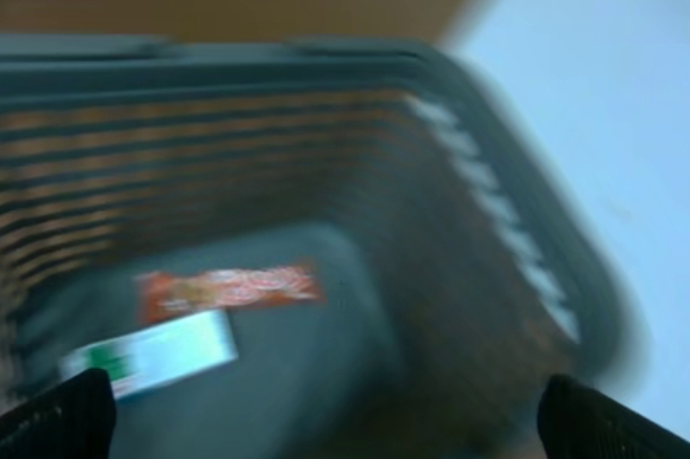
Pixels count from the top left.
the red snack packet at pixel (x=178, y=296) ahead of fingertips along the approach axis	0.308 meters.
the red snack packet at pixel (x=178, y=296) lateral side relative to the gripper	Left.
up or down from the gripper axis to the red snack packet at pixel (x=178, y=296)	Down.
